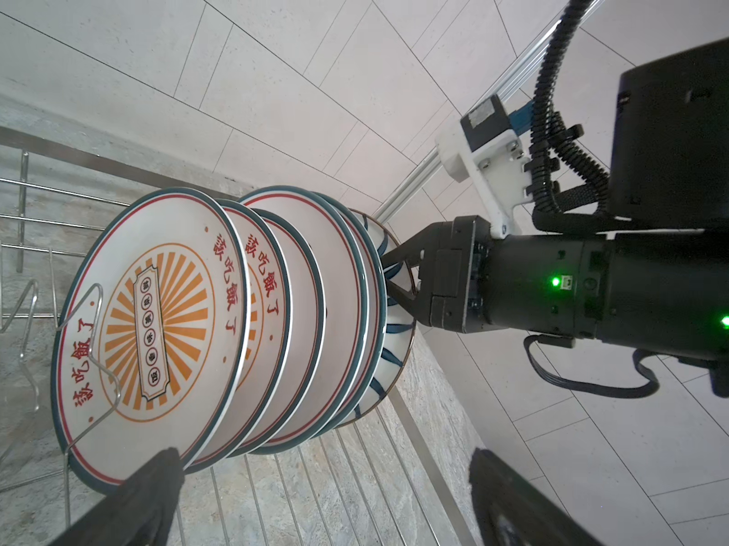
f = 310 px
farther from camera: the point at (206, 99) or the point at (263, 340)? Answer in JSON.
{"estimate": "point at (206, 99)"}
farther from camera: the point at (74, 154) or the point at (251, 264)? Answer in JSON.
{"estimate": "point at (74, 154)"}
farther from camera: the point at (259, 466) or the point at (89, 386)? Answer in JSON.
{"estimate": "point at (259, 466)"}
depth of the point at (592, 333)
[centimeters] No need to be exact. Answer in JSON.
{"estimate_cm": 19}
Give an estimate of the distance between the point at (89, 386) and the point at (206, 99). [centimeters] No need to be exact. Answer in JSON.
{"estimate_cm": 41}
